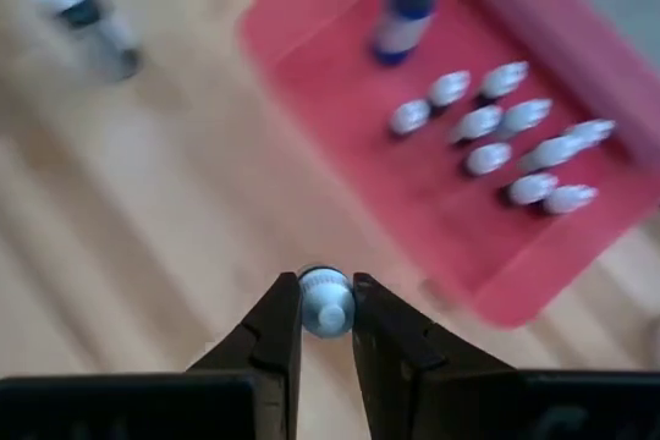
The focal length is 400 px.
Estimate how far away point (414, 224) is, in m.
0.295
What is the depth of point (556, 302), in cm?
28.4
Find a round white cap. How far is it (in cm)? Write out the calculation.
Position in the image: (323, 304)
Opposite edges: (325, 267), (329, 338)
Apparent size = √((329 - 325)² + (338 - 267)²) = 71 px
Real size ≈ 1.8 cm
Depth = focal length · real size / apparent size = 400 · 1.8 / 71 = 10.1 cm
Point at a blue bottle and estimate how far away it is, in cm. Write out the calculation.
Position in the image: (399, 27)
Opposite edges: (380, 21), (421, 36)
Apparent size = √((421 - 380)² + (36 - 21)²) = 44 px
Real size ≈ 3.1 cm
Depth = focal length · real size / apparent size = 400 · 3.1 / 44 = 28.2 cm
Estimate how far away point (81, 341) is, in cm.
28.9
